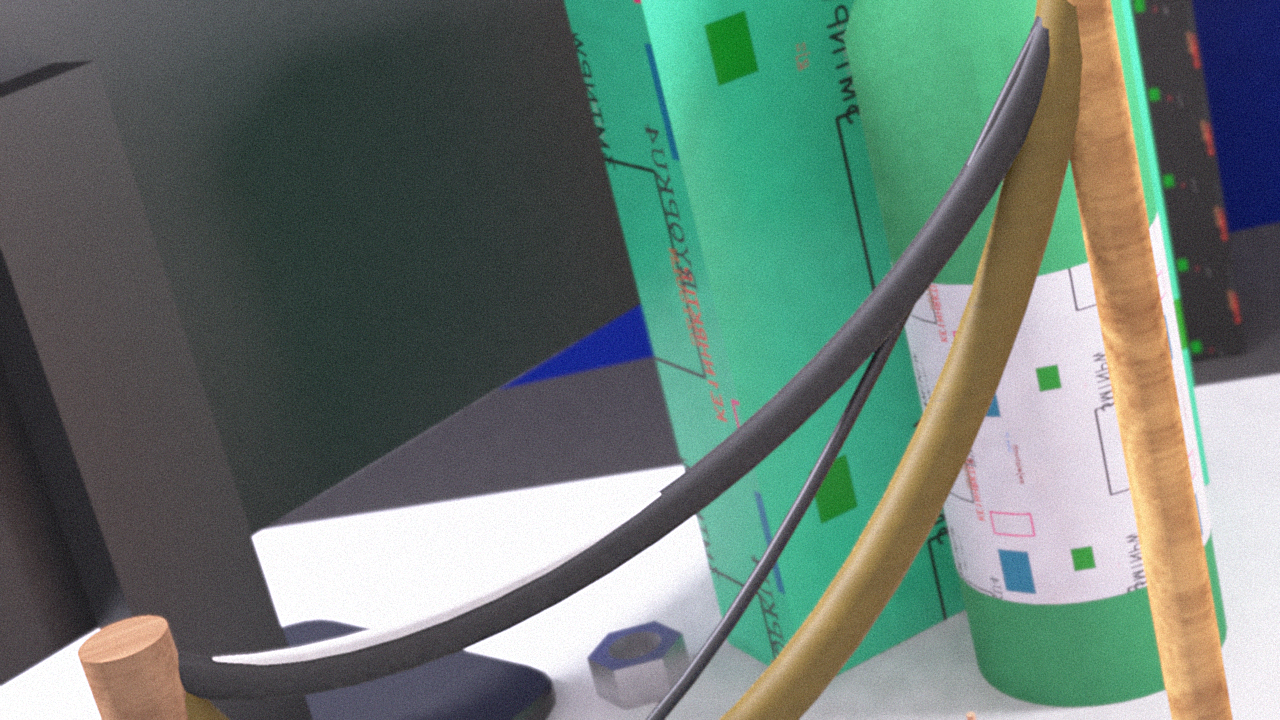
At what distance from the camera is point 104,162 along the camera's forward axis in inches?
29.40

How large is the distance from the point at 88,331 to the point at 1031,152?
1.282 ft

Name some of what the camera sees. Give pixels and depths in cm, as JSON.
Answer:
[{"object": "nut", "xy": [638, 664], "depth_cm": 82.8}]

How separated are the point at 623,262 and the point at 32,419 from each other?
296 millimetres

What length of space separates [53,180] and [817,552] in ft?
0.96

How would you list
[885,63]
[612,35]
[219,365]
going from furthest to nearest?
[219,365] → [612,35] → [885,63]

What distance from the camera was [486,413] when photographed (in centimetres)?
315.4

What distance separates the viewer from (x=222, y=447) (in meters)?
0.79

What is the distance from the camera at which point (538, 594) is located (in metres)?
0.46

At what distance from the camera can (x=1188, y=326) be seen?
2710 mm

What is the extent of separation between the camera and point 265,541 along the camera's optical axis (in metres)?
1.07

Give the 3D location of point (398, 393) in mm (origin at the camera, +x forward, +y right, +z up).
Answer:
(881, -94, -13)

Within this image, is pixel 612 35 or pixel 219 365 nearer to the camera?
pixel 612 35

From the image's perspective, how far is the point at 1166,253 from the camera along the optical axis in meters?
0.86

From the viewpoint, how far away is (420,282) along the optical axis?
34.85 inches

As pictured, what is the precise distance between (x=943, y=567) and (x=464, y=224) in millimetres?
234

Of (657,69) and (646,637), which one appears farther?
(646,637)

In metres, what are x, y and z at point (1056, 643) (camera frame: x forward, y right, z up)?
(0.753, 0.139, -0.095)
